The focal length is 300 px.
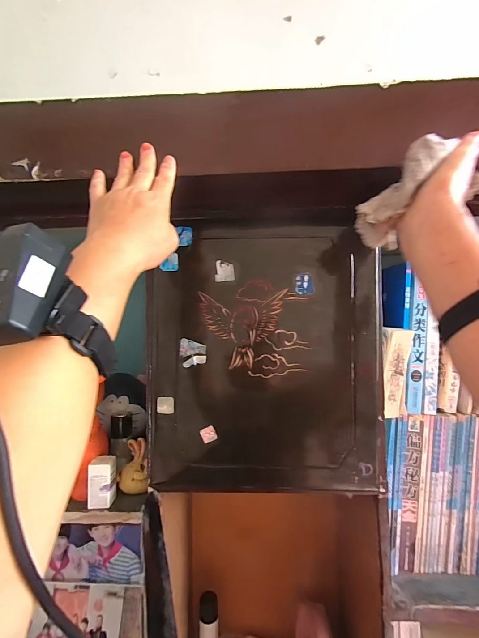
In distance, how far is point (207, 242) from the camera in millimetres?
548

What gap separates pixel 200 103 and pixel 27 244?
0.976 ft

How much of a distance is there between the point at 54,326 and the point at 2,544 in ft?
0.336

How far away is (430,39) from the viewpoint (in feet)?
2.581

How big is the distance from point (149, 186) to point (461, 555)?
28.97 inches

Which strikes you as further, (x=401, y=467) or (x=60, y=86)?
(x=60, y=86)

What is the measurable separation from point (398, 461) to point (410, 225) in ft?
1.312

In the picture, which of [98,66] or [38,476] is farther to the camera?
[98,66]

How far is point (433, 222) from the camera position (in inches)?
10.96

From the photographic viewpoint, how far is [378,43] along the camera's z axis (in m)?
0.806

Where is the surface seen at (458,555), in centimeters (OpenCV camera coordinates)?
(36.6, 39.5, 50.0)

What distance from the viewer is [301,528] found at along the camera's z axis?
0.785 metres

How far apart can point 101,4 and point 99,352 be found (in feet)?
4.276

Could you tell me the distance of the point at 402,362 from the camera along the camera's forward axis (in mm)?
481

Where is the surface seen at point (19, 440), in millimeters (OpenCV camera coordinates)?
(-102, 56, 139)

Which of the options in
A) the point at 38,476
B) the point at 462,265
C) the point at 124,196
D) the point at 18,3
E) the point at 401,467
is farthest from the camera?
the point at 18,3

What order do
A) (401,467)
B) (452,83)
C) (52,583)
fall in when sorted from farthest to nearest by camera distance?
(52,583), (401,467), (452,83)

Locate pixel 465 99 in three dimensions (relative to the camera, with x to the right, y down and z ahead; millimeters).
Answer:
(261, -253, 344)

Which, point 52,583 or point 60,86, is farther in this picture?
point 60,86

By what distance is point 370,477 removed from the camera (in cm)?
42.5

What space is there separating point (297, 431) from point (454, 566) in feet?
1.205

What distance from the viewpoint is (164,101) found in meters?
0.370

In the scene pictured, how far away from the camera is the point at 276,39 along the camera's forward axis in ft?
2.760
